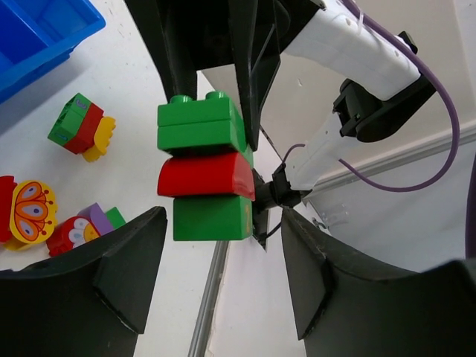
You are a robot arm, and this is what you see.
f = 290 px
If you crop this photo a little at a time from the bottom edge, which of the butterfly block seen at 76,230 or the red block seen at 224,174 gets cut off first? The butterfly block.
If you set aside whichever of the butterfly block seen at 76,230 and the red block seen at 224,174 is farther from the camera, is the red block seen at 224,174 what remains? Yes.
Suppose the robot is aiming for the butterfly block seen at 76,230 but is positioned above the red block seen at 224,174 by mistake. To fix this, should it move right or left? Left.
In standard image pixel coordinates, would the check x(the green block seen at 210,217) < x(the butterfly block seen at 76,230) pass? No.
Suppose a haze effect is added that grows stronger toward the top of the picture; which of the butterfly block seen at 76,230 or the red block seen at 224,174 looks hazier? The red block.
